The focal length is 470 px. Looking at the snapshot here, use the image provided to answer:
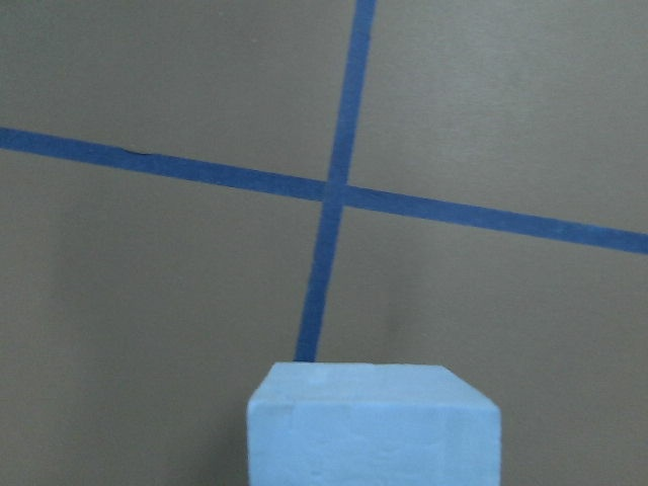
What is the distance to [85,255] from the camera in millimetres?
212

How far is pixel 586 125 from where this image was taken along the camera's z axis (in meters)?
0.23

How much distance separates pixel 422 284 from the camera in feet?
0.71

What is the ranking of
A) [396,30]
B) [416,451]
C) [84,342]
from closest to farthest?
[416,451]
[84,342]
[396,30]

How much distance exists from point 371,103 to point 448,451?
0.16 m

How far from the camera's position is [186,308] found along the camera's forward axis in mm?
211

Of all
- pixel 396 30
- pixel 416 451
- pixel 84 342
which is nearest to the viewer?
pixel 416 451

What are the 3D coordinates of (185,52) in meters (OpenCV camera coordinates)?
(-0.066, -0.091, 0.224)

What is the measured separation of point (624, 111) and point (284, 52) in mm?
169

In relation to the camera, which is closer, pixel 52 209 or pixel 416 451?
pixel 416 451

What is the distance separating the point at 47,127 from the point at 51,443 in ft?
0.47

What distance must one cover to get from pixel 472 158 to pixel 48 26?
212mm

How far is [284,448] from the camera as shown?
0.11 metres

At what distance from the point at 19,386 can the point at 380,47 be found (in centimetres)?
22.7

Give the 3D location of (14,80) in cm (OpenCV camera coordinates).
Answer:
(-14.6, -7.6, 21.9)

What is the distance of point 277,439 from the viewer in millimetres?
106

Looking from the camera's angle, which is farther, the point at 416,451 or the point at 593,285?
the point at 593,285

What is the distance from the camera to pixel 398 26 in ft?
0.75

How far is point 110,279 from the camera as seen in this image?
0.21 metres

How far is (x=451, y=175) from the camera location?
222 millimetres

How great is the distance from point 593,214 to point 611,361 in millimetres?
70

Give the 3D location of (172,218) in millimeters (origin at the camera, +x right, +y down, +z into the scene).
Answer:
(-70, -11, 215)
